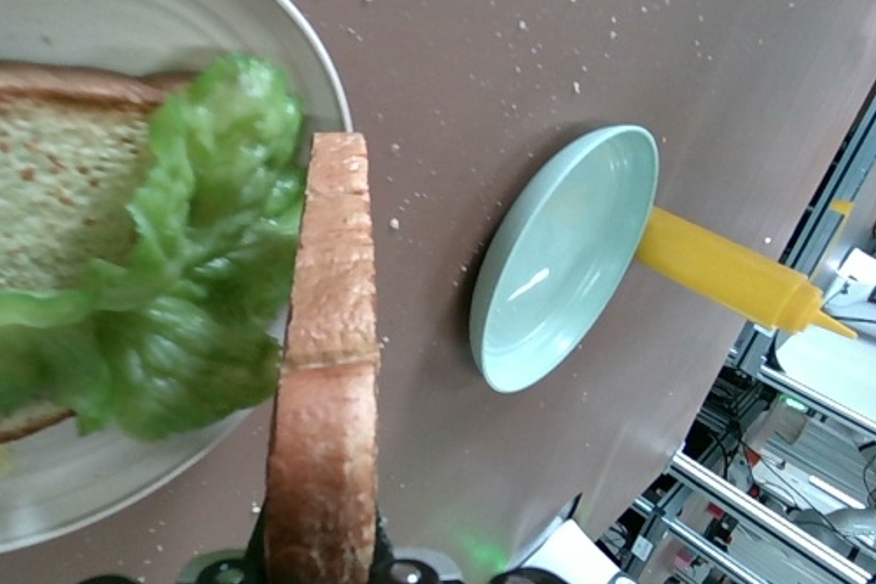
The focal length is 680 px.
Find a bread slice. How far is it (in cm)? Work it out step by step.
Position in the image: (319, 530)
Edges: (275, 404), (375, 406)
Size in pixels = √((375 − 275)² + (406 − 404)²) = 100 px
Physical size ≈ 1.8 cm
Distance from the camera = focal length × physical size ÷ size in pixels = 680 × 1.8 ÷ 100 = 12.2 cm
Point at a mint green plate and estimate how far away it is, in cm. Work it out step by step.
Position in the image: (563, 245)
Edges: (486, 380), (634, 126)
Size in pixels = √((634 − 486)² + (380 − 126)²) = 294 px
Physical size ≈ 18.9 cm
Distance from the camera = focal length × physical size ÷ size in pixels = 680 × 18.9 ÷ 294 = 43.7 cm
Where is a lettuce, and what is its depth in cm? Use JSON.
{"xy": [159, 347], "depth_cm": 20.8}
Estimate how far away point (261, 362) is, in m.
0.228
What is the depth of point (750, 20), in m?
0.553
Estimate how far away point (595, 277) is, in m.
0.529
